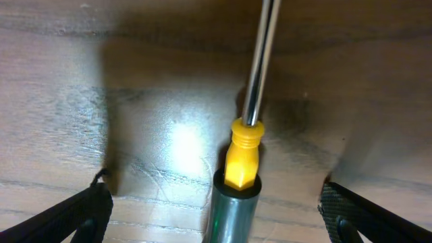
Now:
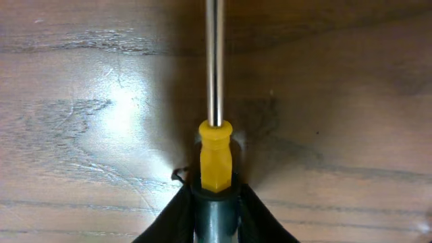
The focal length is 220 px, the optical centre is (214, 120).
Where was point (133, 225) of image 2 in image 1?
[146, 216]
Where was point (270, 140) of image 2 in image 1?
[296, 143]
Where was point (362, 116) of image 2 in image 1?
[391, 126]
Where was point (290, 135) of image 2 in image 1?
[317, 139]
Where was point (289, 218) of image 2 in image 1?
[304, 221]
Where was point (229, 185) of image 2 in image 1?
[252, 184]
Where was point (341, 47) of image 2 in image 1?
[381, 56]
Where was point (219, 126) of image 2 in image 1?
[253, 125]
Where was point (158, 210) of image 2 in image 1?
[174, 203]
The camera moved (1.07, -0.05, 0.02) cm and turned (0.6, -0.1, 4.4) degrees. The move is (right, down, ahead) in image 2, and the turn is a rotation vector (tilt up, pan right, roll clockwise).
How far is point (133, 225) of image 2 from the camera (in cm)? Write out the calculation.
Match in image 1: (146, 216)
Lens distortion: small
Without the rotation = (146, 216) rotated by (-0.6, 0.1, -4.4) degrees = (154, 224)
Shift in x = 154 - 133 = 21 px
Pixels from centre = 154 - 214 = -60 px
Depth = (focal length × move right - pixels from centre × move ahead) / shift = (220 × 1.07 - (-60) × 0.02) / 21 = (235.4 - (-1.2)) / 21 = 236.6 / 21 = 11.3 cm
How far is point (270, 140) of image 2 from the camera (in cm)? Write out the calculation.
Match in image 1: (296, 143)
Lens distortion: small
Without the rotation = (296, 143) rotated by (-0.6, 0.1, -4.4) degrees = (298, 139)
Shift in x = 298 - 270 = 28 px
Pixels from centre = 298 - 214 = 84 px
Depth = (focal length × move right - pixels from centre × move ahead) / shift = (220 × 1.07 - 84 × 0.02) / 28 = (235.4 - 1.68) / 28 = 233.72 / 28 = 8.3 cm
